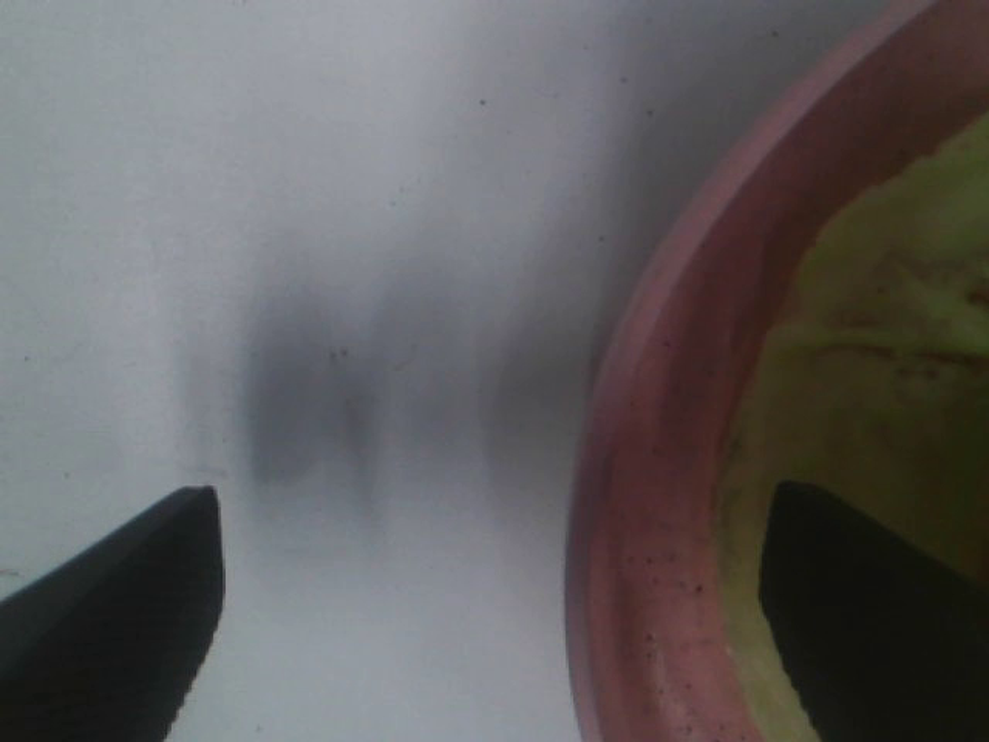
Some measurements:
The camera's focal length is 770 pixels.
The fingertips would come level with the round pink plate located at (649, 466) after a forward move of 1 cm.
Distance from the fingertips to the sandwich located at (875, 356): 6 cm.
